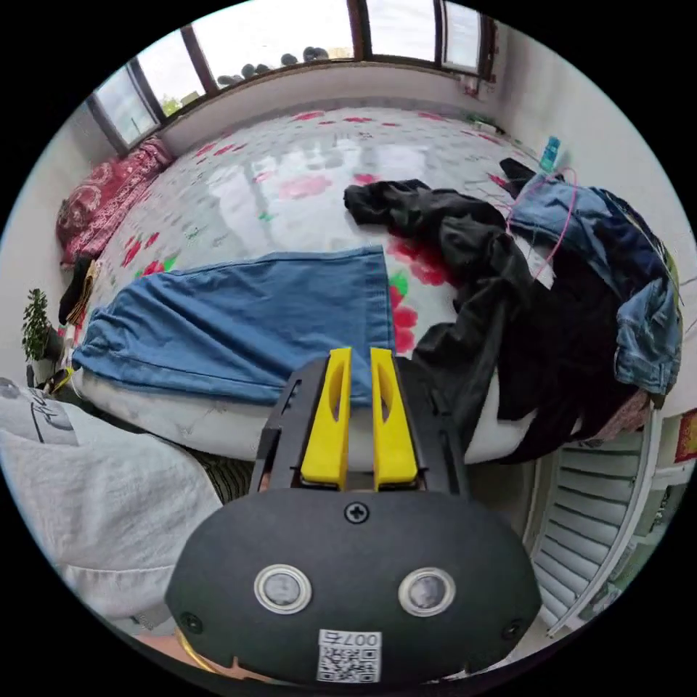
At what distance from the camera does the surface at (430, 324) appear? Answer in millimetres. 226 millimetres or so.
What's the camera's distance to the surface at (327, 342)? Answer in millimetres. I'd estimate 222 millimetres.
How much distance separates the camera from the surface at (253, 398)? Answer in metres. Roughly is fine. Roughly 0.21 metres.
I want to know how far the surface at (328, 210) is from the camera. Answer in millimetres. Looks like 292 millimetres.
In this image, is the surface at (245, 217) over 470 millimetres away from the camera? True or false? false
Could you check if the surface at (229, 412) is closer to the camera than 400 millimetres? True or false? true
